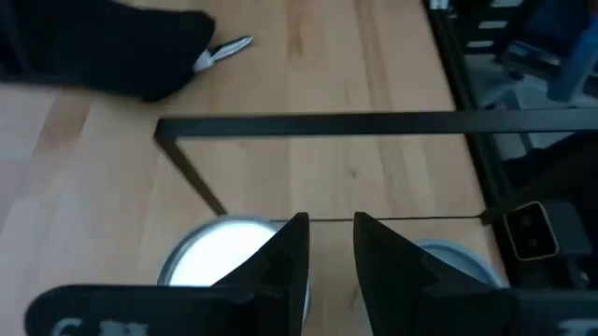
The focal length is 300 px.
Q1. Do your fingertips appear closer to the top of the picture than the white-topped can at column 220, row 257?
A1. Yes.

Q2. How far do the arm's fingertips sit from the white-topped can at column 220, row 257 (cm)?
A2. approx 5.8 centimetres

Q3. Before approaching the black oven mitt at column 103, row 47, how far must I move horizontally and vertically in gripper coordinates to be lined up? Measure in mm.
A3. Go 254 millimetres left and 73 millimetres up.

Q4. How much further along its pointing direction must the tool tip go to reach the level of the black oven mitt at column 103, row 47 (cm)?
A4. Approximately 29.9 centimetres.

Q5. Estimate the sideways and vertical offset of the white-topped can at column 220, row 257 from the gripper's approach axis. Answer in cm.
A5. Shift 4.7 centimetres left and 2.8 centimetres down.

